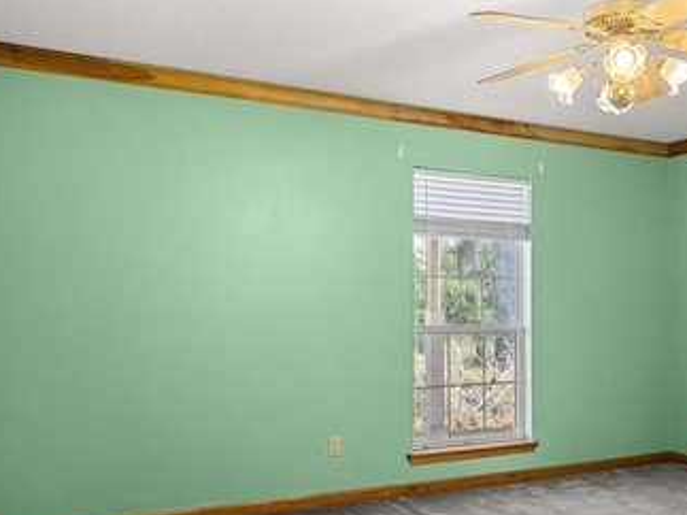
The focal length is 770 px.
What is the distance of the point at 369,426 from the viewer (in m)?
4.70

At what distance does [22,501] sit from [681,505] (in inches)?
143

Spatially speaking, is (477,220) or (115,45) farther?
(477,220)

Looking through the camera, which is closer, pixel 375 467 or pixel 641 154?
pixel 375 467

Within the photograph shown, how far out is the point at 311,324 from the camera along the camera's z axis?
15.2 feet

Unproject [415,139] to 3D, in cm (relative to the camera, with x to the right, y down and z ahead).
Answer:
(48, -76, 498)

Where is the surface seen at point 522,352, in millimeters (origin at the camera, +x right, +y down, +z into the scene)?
(1267, 669, 5272)

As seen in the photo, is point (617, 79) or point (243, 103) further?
point (243, 103)

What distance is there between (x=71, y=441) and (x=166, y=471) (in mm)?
508

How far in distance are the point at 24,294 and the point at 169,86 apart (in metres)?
1.32

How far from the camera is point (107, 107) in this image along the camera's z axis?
4287mm

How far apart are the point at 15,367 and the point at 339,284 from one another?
1775 mm

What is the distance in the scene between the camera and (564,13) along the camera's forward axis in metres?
3.31

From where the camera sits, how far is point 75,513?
4065 millimetres

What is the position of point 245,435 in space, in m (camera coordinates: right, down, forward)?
(-0.55, 1.02, 4.41)

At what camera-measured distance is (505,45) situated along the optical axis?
12.3 ft

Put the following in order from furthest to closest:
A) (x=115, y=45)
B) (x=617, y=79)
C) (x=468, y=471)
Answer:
(x=468, y=471), (x=115, y=45), (x=617, y=79)

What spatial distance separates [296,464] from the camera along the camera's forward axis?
177 inches

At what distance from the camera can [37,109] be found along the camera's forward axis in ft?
13.7

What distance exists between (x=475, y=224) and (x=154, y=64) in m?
2.20

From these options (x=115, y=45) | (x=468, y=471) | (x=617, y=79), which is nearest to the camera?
(x=617, y=79)

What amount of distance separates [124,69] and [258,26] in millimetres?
973

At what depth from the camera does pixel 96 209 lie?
4236 millimetres
